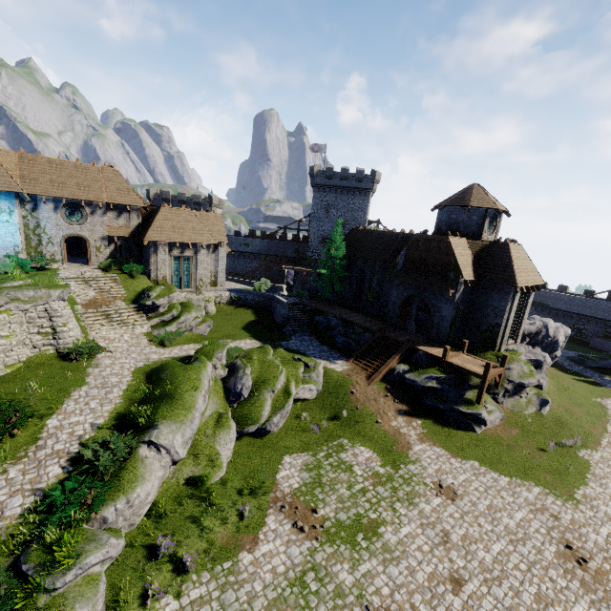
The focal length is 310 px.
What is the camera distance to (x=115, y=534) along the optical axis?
10.5m

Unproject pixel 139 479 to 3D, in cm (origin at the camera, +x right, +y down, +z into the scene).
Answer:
(-669, 704, 1234)

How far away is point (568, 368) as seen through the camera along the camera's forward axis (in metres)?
35.5

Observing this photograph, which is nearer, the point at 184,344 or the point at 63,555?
the point at 63,555

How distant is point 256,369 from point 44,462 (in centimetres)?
1182

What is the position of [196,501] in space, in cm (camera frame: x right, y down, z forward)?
(-481, 862, 1343)

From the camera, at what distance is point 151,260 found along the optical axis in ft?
96.8

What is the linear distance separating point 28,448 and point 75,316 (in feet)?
40.1

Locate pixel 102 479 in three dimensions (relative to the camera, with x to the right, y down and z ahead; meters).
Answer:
(-7.77, 6.67, 11.70)

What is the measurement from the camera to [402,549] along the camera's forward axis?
1282cm

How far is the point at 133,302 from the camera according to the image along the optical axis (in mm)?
26562

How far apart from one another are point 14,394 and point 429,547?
820 inches

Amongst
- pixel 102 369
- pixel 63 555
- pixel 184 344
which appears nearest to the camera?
pixel 63 555

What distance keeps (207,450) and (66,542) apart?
688cm

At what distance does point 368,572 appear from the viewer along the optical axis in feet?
38.8

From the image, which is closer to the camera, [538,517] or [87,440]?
[87,440]

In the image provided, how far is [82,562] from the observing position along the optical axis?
8992 mm

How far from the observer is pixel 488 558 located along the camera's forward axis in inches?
506

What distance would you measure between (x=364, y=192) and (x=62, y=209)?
41255mm

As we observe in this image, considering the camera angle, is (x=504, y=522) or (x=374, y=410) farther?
(x=374, y=410)

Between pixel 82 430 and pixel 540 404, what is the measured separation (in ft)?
99.2

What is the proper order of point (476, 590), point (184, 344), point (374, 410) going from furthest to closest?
point (184, 344) > point (374, 410) > point (476, 590)

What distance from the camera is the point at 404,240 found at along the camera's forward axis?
32.6m
